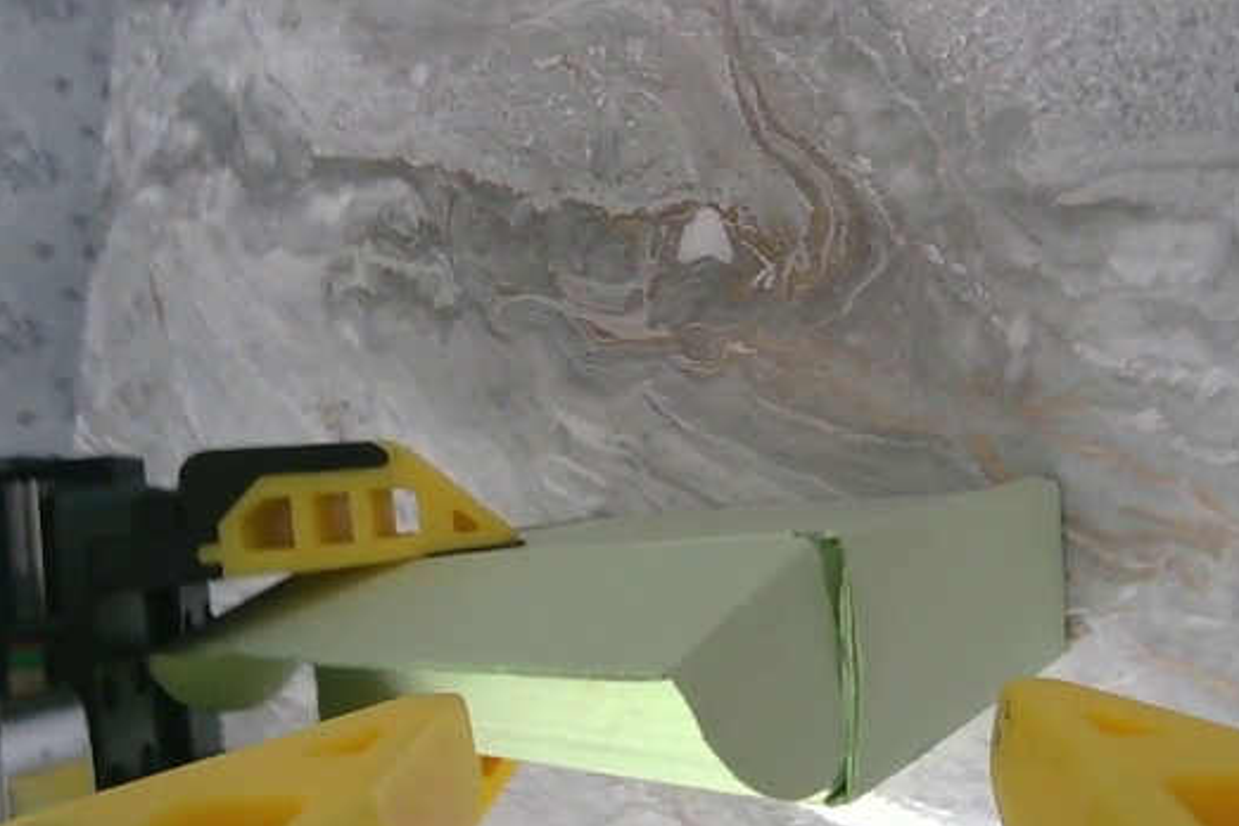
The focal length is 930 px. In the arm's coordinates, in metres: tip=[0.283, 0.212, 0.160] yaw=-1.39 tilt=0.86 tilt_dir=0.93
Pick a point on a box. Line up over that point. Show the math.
Box: pixel (675, 627)
Going straight down, the gripper lands at: (1134, 604)
Gap right in the picture ≈ -0.027 m
Gap up in the picture ≈ 0.006 m, after correcting for the viewing angle (in raw pixels, the point is below the landing spot)
Picture right, in the arm's axes = (cos(yaw), sin(yaw)) = (cos(-1.39), sin(-1.39)) = (0.180, -0.984)
Picture up, in the arm's axes = (-sin(yaw), cos(yaw)) = (0.984, 0.180)
Move = gap right × picture right + gap up × picture up = -0.027 × (0.180, -0.984) + 0.006 × (0.984, 0.180) = (0.001, 0.028) m
Target = tip + move = (0.283, 0.212) + (0.001, 0.028) = (0.284, 0.240) m
Distance to move = √(0.001² + 0.028²) = 0.028 m
Lined up before moving (within 0.02 m)? 0.028 ≥ 0.02, so no
